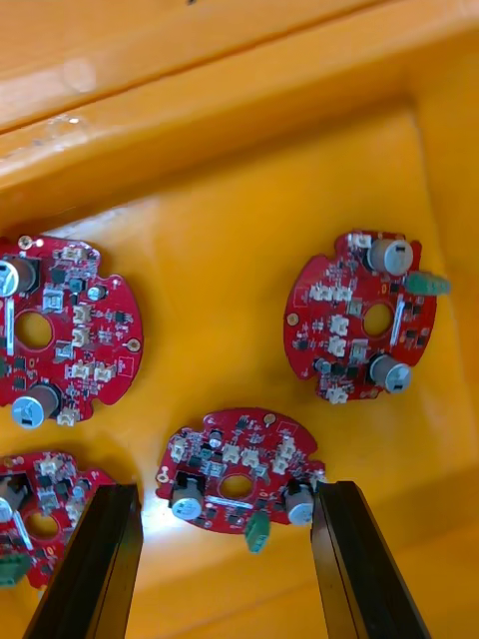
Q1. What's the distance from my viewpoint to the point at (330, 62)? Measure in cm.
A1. It's about 12.4 centimetres away.

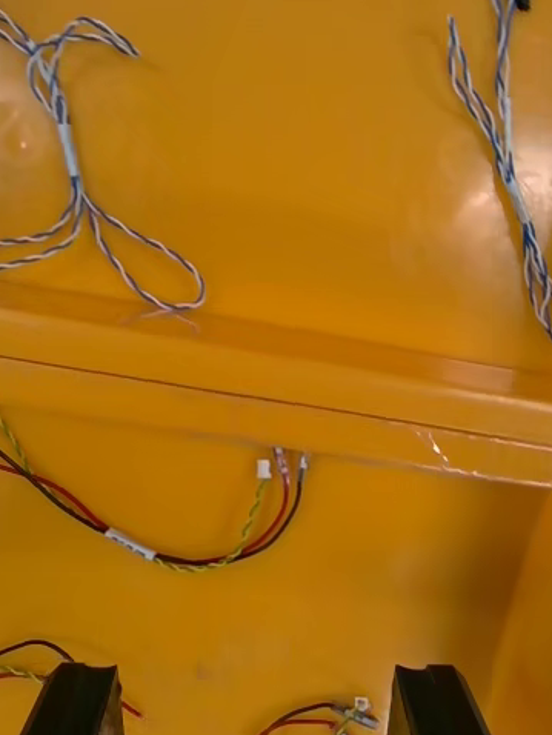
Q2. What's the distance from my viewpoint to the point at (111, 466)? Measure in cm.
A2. It's about 26.3 centimetres away.

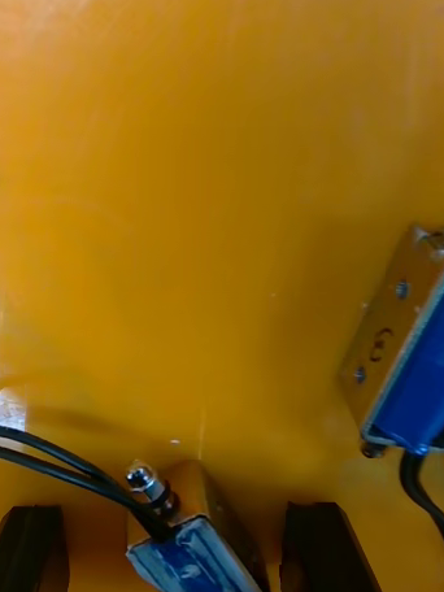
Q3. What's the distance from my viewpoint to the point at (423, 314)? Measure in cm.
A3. It's about 6.9 centimetres away.

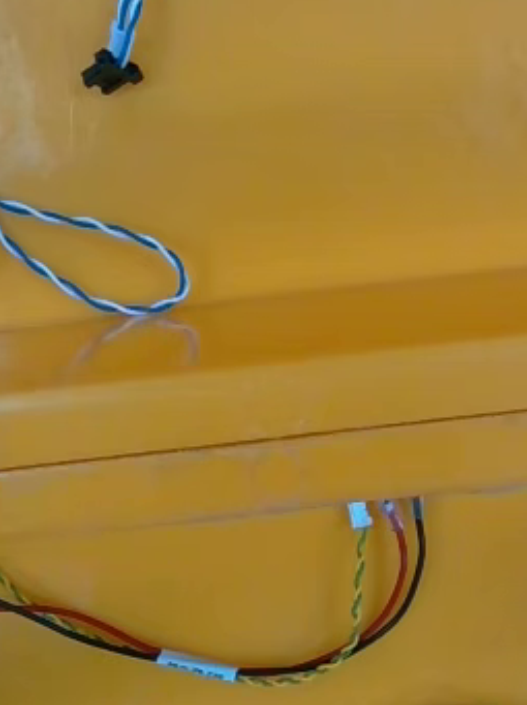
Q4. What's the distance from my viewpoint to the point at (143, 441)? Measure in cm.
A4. It's about 16.3 centimetres away.

